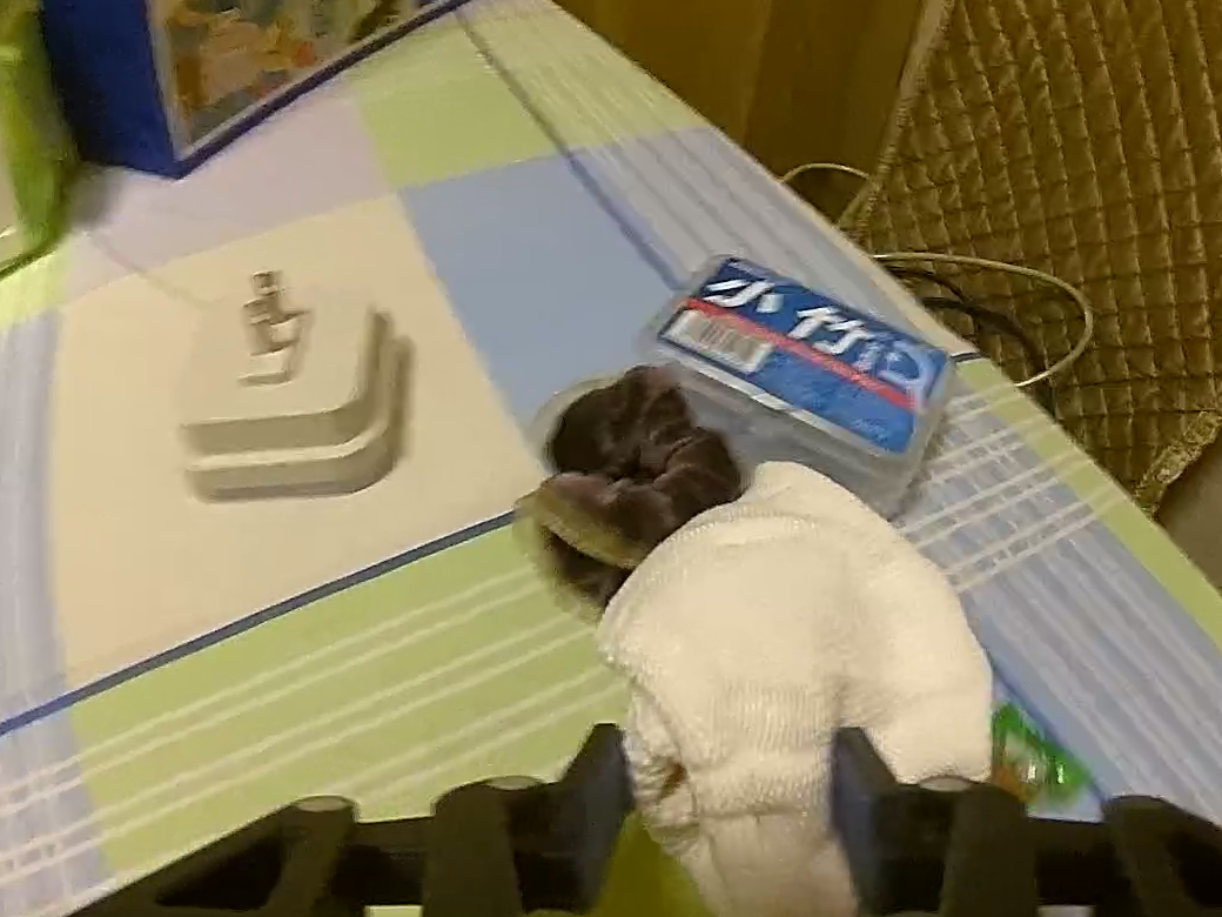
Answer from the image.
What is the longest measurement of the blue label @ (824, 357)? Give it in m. 0.075
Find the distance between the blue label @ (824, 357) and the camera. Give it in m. 0.244
